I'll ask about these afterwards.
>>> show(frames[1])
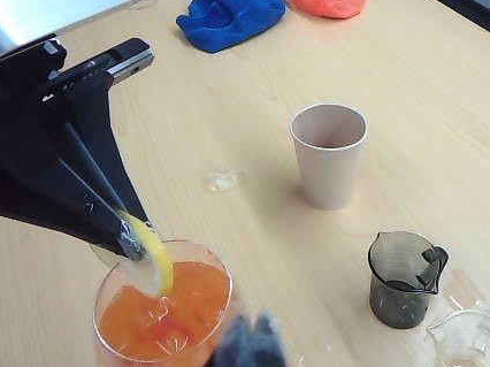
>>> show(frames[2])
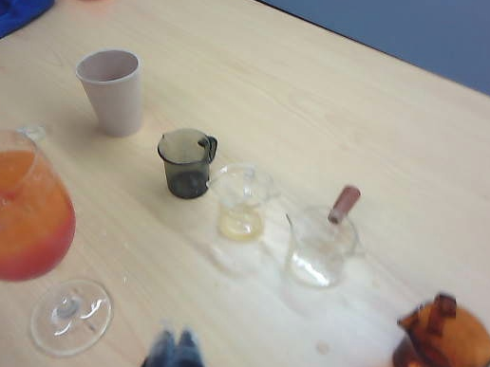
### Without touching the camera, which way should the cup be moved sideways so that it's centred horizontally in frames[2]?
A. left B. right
B.

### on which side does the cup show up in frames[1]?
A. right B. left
A.

